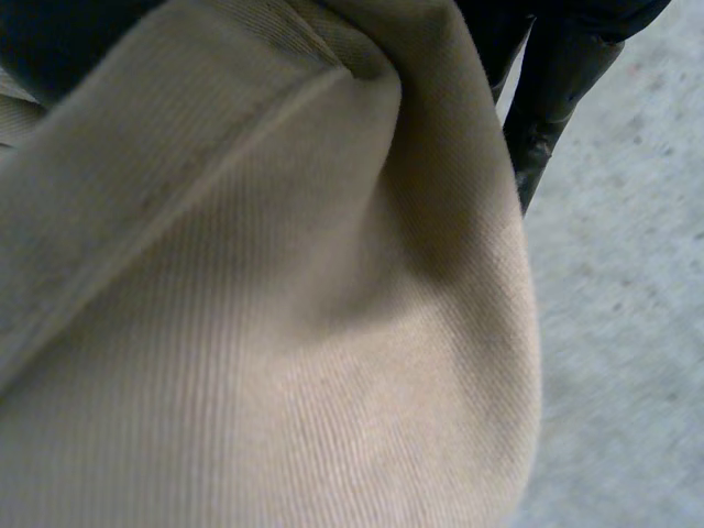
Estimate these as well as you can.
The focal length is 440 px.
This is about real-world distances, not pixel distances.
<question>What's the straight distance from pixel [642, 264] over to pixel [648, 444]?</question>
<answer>From pixel [642, 264] to pixel [648, 444] it is 183 millimeters.</answer>
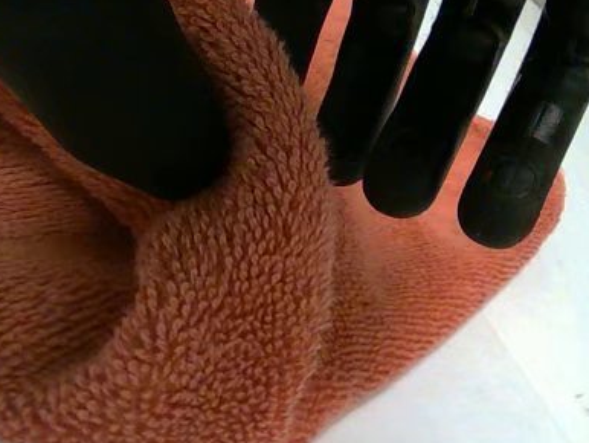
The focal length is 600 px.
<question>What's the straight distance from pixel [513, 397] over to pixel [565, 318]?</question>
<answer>From pixel [513, 397] to pixel [565, 318] it is 73 millimeters.</answer>
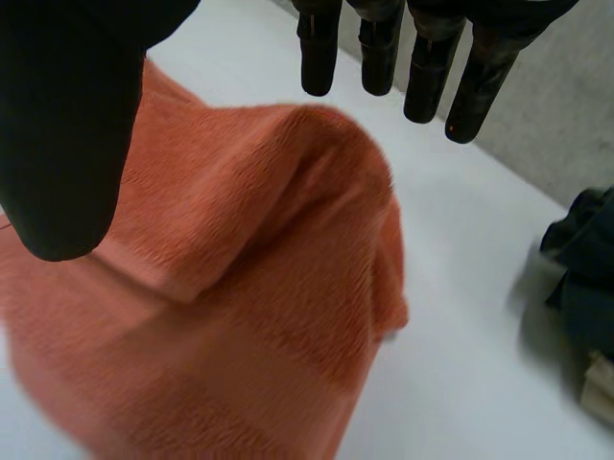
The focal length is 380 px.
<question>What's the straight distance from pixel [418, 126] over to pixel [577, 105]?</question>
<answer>From pixel [418, 126] to pixel [577, 105] it is 238 millimeters.</answer>
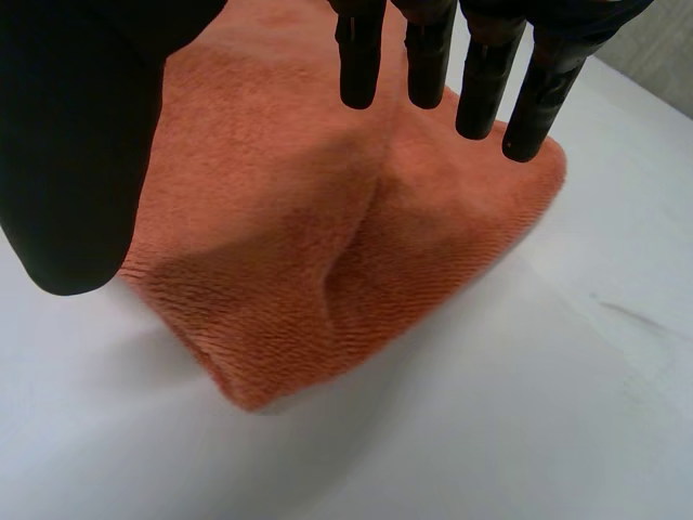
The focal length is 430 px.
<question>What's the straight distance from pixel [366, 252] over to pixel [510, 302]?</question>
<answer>From pixel [366, 252] to pixel [510, 302] it is 81 millimeters.</answer>
